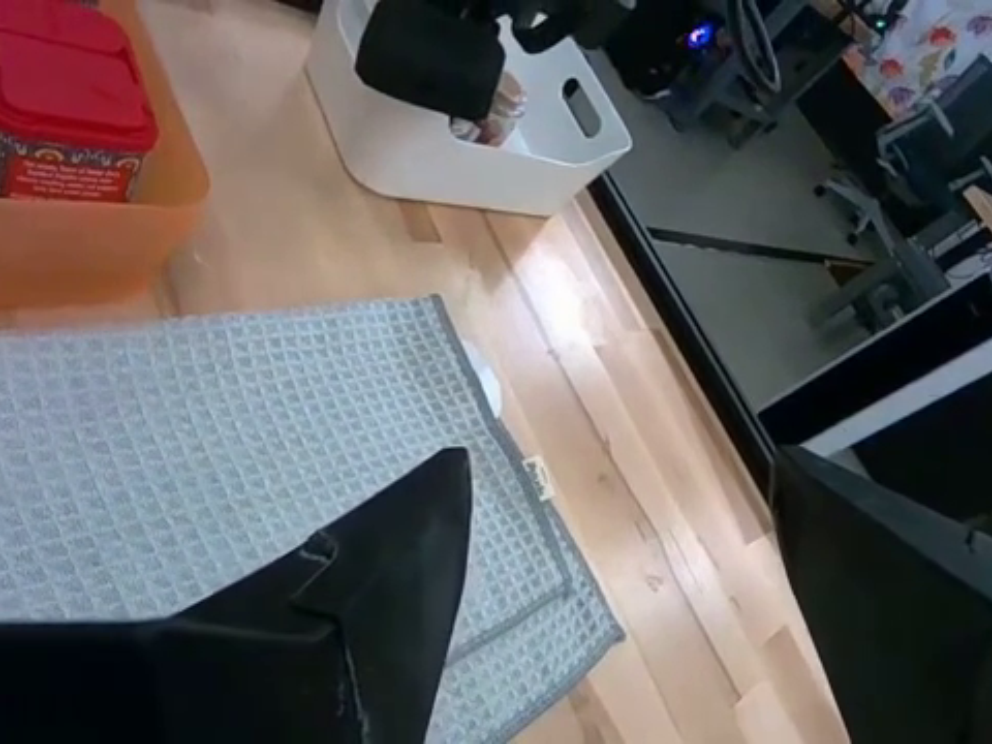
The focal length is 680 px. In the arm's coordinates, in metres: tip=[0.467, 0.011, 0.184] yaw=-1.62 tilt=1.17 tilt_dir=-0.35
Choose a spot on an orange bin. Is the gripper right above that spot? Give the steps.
Orange bin: at (9, 255)
Going straight down, the gripper lands at: (284, 722)
Error right in the image ≈ -0.137 m
Error up in the image ≈ 0.115 m
Image right, in the arm's axes = (cos(yaw), sin(yaw)) = (cos(-1.62), sin(-1.62)) = (-0.049, -0.999)
Image up, in the arm's axes = (-sin(yaw), cos(yaw)) = (0.999, -0.049)
Move = error right · image right + error up · image up = -0.137 · (-0.049, -0.999) + 0.115 · (0.999, -0.049) = (0.122, 0.131) m
Goal = tip + move = (0.467, 0.011) + (0.122, 0.131) = (0.589, 0.142) m
Distance to move = √(0.122² + 0.131²) = 0.179 m
Lined up (within 0.02 m)? 0.179 ≥ 0.02, so no
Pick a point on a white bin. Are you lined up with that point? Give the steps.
White bin: at (523, 176)
Going straight down, the gripper lands at: (284, 722)
Error right in the image ≈ 0.056 m
Error up in the image ≈ 0.336 m
Image right, in the arm's axes = (cos(yaw), sin(yaw)) = (cos(-1.62), sin(-1.62)) = (-0.049, -0.999)
Image up, in the arm's axes = (-sin(yaw), cos(yaw)) = (0.999, -0.049)
Move = error right · image right + error up · image up = 0.056 · (-0.049, -0.999) + 0.336 · (0.999, -0.049) = (0.333, -0.072) m
Goal = tip + move = (0.467, 0.011) + (0.333, -0.072) = (0.800, -0.061) m
Distance to move = √(0.333² + (-0.072)²) = 0.341 m
Lined up (within 0.02 m)? 0.341 ≥ 0.02, so no
